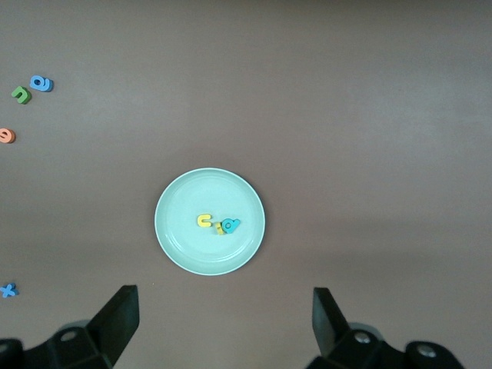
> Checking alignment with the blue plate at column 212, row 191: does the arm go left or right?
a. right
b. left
b
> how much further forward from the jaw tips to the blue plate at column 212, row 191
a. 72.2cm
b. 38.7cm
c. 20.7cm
b
